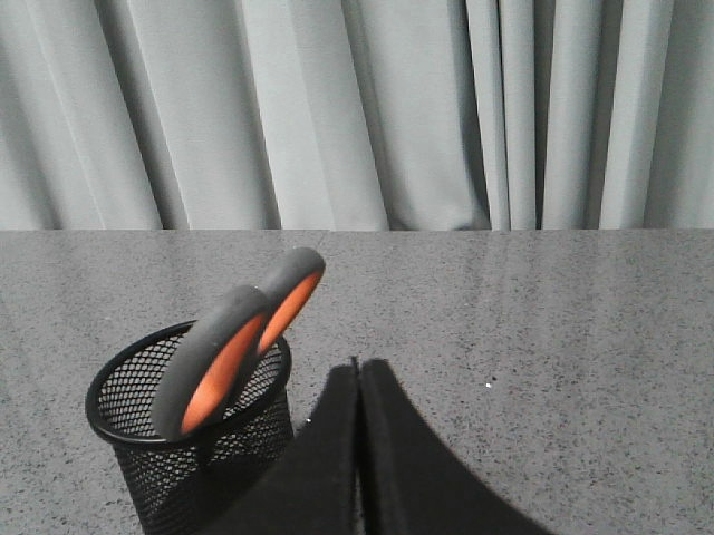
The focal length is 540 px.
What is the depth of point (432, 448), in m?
0.079
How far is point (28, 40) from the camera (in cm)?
63.4
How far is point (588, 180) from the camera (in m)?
0.589
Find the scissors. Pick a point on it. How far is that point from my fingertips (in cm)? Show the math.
Where the fingertips would meet: at (364, 404), depth ≈ 11.7 cm
Scissors: at (219, 353), depth ≈ 15.8 cm
Ahead = object depth - fingertip depth = 15.8 - 11.7 = 4.1 cm
Right of the fingertips ≈ -4.2 cm
Down from the fingertips ≈ -0.4 cm
Distance = √(ahead² + right² + down²) = √(4.1² + (-4.2)² + (-0.4)²) = 5.9 cm
